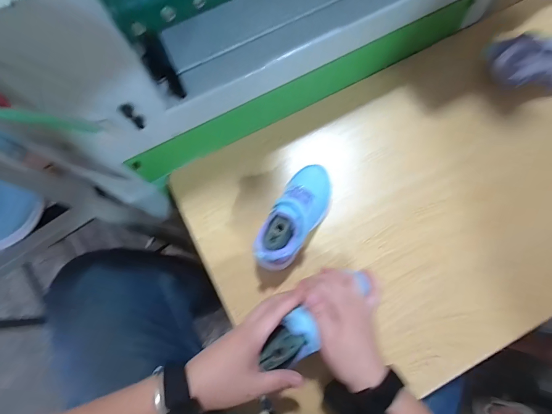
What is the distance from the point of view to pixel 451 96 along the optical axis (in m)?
0.513

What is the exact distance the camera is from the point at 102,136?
36.4cm

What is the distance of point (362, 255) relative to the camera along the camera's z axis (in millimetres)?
445

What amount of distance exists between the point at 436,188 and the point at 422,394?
29.8cm

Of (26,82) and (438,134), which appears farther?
(438,134)

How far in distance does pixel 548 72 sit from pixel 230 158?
53.6cm

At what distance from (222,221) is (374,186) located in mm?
249

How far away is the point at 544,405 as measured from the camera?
0.997 meters

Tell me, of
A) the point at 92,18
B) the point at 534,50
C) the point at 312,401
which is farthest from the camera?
the point at 534,50

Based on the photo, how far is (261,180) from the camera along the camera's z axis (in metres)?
0.499

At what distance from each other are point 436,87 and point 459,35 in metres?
0.116

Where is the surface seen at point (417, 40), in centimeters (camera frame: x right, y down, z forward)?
(25.2, -29.3, 52.5)

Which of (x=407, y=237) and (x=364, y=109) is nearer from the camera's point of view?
(x=407, y=237)

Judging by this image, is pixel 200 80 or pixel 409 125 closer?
pixel 200 80

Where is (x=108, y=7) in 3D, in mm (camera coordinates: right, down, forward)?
(-160, -192, 309)

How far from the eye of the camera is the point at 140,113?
37.7 cm

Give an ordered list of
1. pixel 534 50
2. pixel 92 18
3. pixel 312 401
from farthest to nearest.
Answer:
1. pixel 534 50
2. pixel 312 401
3. pixel 92 18

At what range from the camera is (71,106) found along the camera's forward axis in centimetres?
32.4

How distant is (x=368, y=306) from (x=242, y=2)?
44.4 centimetres

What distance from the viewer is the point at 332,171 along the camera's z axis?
0.495 m

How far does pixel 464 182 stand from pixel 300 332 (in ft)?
1.145

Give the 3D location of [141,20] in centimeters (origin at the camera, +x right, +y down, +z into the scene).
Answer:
(-13.5, -18.9, 32.3)

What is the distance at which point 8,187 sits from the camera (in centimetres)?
37.4
